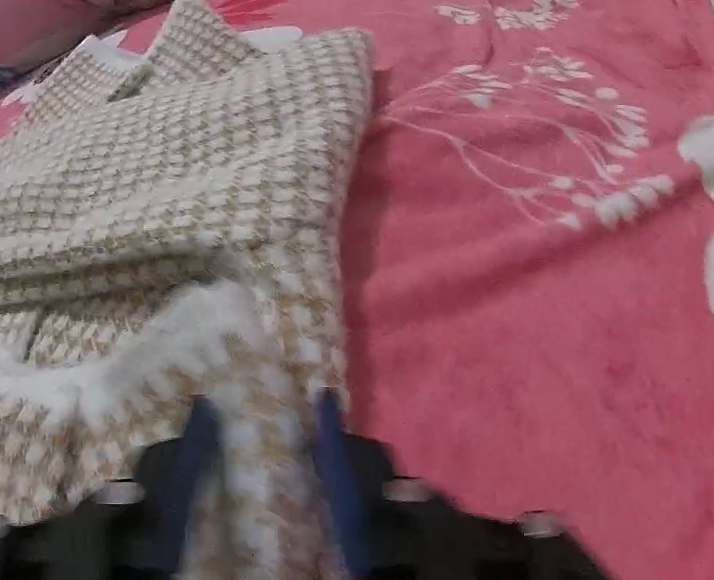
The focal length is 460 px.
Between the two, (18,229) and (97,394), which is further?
(18,229)

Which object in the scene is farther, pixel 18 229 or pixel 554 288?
pixel 18 229

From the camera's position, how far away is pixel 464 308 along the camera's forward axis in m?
0.179

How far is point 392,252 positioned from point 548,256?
0.230ft

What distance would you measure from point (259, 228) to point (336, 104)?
0.088 metres

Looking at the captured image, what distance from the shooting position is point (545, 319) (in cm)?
17.0

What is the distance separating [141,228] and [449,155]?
0.512ft

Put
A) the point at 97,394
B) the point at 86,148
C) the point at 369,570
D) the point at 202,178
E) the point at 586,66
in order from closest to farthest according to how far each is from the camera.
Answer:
the point at 369,570 < the point at 97,394 < the point at 202,178 < the point at 86,148 < the point at 586,66

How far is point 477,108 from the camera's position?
9.66 inches

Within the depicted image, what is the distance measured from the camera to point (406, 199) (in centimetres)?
21.9

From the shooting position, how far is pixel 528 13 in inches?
13.93

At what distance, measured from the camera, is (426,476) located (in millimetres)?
141

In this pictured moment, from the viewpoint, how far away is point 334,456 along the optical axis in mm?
97

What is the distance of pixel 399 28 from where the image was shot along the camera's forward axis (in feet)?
1.136

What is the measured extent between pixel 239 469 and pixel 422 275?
0.373ft

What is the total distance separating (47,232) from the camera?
199 millimetres

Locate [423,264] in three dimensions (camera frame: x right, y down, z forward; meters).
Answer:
(0.029, -0.011, 0.195)

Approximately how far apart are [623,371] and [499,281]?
64 mm

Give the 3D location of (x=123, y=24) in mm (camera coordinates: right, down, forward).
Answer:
(-365, -456, 595)

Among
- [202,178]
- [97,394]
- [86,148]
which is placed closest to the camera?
[97,394]

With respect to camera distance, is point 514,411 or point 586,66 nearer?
point 514,411

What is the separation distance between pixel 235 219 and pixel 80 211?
10.1 cm

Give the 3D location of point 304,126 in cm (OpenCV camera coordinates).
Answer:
(-2.3, -7.9, 20.9)
